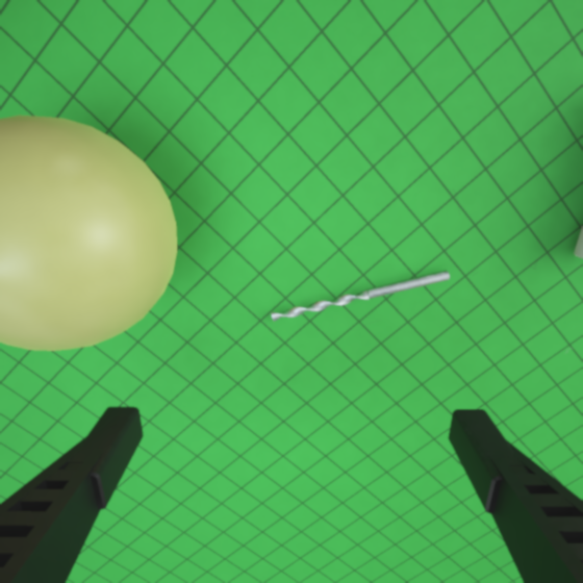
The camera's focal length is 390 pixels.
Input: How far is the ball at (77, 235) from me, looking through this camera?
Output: 7.7cm
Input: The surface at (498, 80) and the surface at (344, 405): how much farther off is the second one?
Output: 4.1cm
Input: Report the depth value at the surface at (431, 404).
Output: 15.6cm
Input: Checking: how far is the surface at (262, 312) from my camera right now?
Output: 14.0cm
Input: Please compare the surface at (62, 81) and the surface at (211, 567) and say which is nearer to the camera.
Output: the surface at (62, 81)
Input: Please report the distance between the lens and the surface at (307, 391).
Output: 15.2cm
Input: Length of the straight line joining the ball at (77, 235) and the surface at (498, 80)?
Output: 12.0cm
